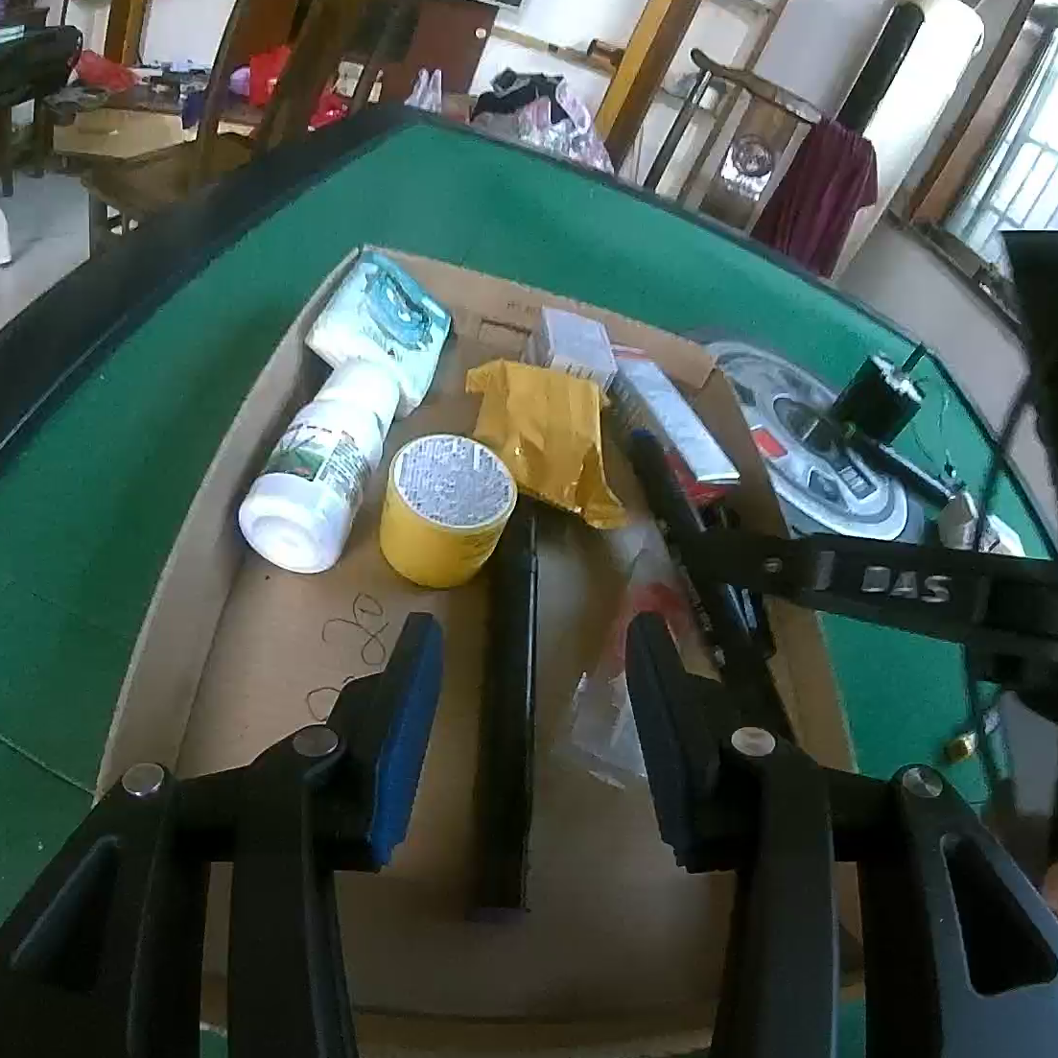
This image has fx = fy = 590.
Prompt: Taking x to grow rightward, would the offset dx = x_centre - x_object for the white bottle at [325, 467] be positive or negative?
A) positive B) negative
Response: A) positive

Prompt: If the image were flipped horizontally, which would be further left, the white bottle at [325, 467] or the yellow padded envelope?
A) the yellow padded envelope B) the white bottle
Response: A) the yellow padded envelope

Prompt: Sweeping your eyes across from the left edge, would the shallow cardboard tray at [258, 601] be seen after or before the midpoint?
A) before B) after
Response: A) before

